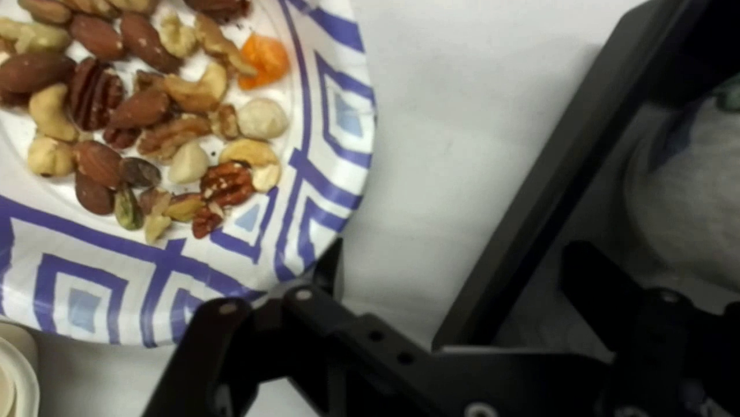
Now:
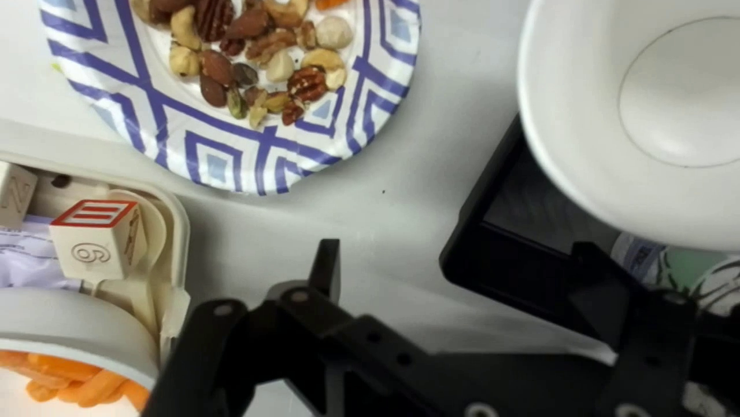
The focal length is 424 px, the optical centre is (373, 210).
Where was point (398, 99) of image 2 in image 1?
[346, 212]
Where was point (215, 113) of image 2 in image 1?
[96, 223]
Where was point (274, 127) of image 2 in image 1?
[181, 241]
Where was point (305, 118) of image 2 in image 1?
[225, 228]
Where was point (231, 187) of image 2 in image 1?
[103, 339]
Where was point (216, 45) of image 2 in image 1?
[99, 134]
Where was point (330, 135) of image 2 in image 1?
[254, 259]
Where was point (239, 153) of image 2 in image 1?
[123, 283]
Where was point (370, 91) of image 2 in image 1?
[308, 200]
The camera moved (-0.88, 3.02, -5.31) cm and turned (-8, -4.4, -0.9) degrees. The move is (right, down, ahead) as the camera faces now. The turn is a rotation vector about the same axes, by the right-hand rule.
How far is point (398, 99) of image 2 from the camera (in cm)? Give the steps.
Same point in image 1: (346, 212)
Lens distortion: small
Corrected for the turn = (346, 212) rotated by (8, 4.4, 0.9) degrees = (379, 152)
Shift in y = 152 - 99 = 53 px
Pixels from centre = 152 - 210 = -58 px
Depth = (focal length × move down - pixels from centre × move ahead) / shift = (424 × 3.02 - (-58) × (-5.31)) / 53 = (1280.48 - 307.98) / 53 = 972.5 / 53 = 18.3 cm
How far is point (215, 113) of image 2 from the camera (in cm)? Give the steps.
Same point in image 1: (96, 223)
Lens distortion: small
Corrected for the turn = (96, 223) rotated by (8, 4.4, 0.9) degrees = (139, 160)
Shift in x = 139 - 215 = -76 px
Pixels from centre = 139 - 373 = -234 px
Depth = (focal length × move right - pixels from centre × move ahead) / shift = (424 × (-0.88) - (-234) × (-5.31)) / (-76) = (-373.12 - 1242.54) / (-76) = -1615.66 / (-76) = 21.3 cm
